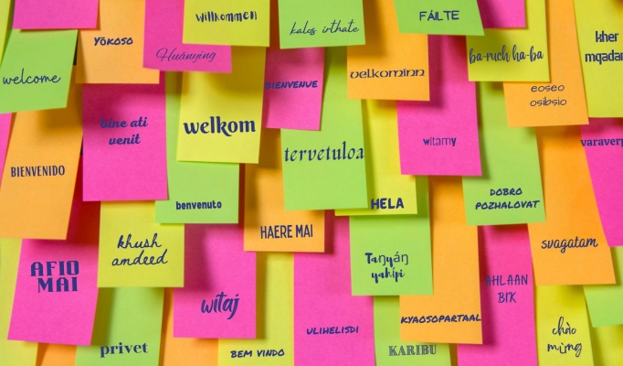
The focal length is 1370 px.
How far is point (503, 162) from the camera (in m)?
1.256
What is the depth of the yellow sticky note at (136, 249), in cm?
125.1
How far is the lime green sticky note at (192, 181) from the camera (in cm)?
125.0
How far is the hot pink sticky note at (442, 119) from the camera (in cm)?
125.1
